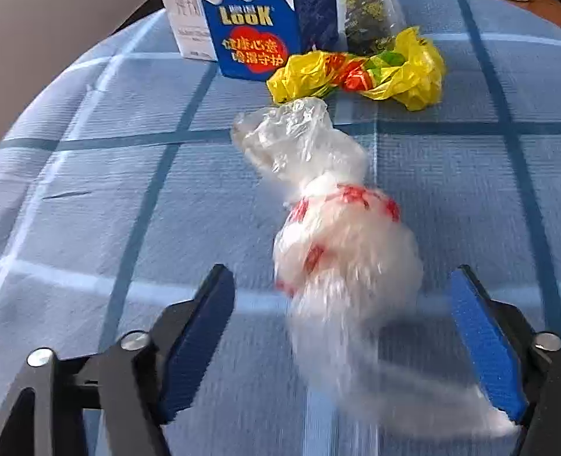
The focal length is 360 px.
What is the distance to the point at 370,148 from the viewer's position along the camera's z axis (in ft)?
0.622

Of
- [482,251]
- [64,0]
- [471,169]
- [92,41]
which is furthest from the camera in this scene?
[92,41]

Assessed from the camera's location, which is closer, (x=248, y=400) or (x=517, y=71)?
(x=248, y=400)

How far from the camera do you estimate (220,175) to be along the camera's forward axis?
201 mm

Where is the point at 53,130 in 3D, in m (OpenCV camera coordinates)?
(-0.198, -0.073, 0.255)

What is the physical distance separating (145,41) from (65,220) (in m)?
0.197

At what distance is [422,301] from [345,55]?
144mm

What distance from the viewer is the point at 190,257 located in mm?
177

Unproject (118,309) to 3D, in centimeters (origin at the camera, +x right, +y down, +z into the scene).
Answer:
(-8.4, 4.3, 16.8)

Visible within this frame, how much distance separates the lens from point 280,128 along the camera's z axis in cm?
15.5

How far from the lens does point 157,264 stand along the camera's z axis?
0.178 m

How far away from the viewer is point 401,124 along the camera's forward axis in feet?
0.642

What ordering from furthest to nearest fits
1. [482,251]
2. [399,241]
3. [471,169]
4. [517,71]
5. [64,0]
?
[64,0] > [517,71] > [471,169] > [482,251] > [399,241]

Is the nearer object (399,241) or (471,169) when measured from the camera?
(399,241)

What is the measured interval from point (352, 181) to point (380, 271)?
0.040 meters

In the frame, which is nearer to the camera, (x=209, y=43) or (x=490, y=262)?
(x=490, y=262)

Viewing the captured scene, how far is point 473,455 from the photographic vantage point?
10.4 cm

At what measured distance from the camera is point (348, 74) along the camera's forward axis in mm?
189

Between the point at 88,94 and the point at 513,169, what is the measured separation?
0.331 m

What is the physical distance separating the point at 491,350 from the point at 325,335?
0.187 ft

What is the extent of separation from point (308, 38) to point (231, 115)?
7.1 cm

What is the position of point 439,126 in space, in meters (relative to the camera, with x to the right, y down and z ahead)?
(0.092, -0.059, 0.190)

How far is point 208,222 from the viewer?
7.33 inches
